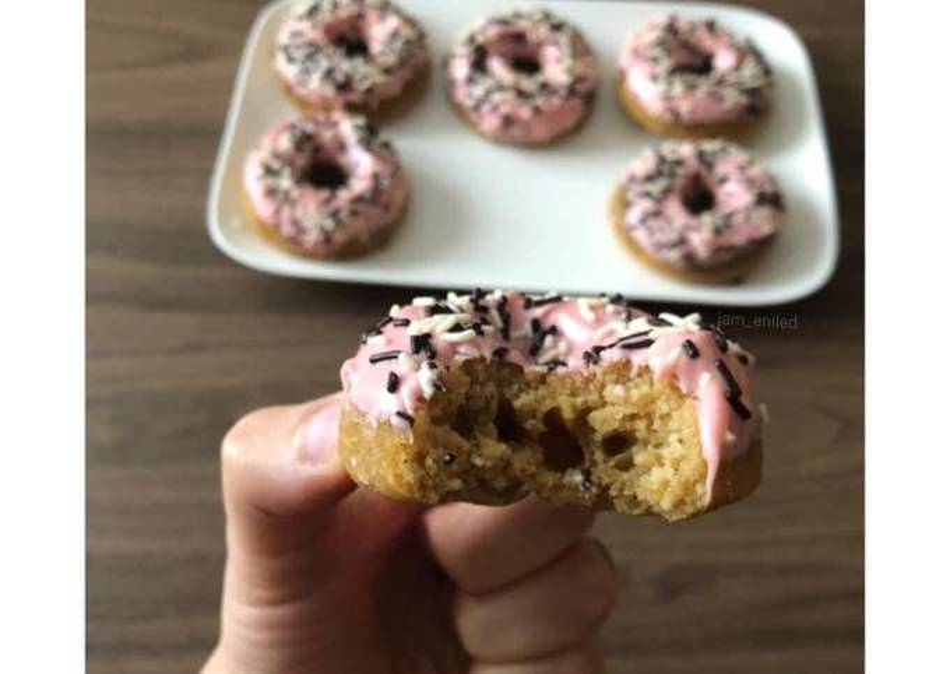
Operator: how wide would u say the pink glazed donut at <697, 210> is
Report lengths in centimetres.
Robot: 6.2 centimetres
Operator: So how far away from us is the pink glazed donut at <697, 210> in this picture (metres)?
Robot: 0.615 metres
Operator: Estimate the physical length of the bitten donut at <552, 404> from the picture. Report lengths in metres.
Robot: 0.087 metres
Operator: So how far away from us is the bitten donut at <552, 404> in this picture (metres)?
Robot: 0.336 metres
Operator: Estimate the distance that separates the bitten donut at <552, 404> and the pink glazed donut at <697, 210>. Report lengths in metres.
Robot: 0.294 metres
